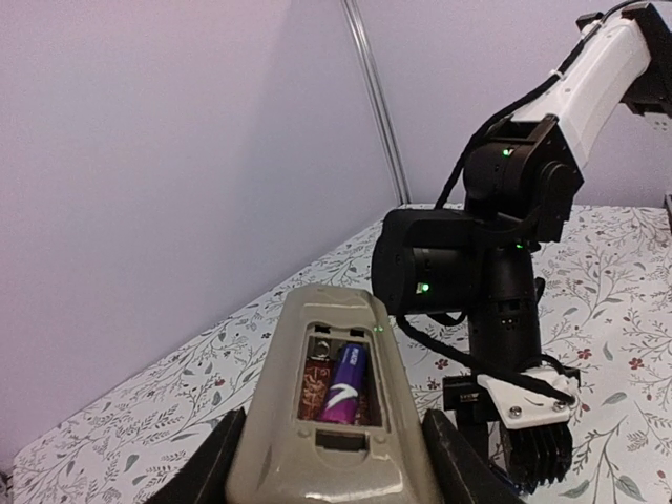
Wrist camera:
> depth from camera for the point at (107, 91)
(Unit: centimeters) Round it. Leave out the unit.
49
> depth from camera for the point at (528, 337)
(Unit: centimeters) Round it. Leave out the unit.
22
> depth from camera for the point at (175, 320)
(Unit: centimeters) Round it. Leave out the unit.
61
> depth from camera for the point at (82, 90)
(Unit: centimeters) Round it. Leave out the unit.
46
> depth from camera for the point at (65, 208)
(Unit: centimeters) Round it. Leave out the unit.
46
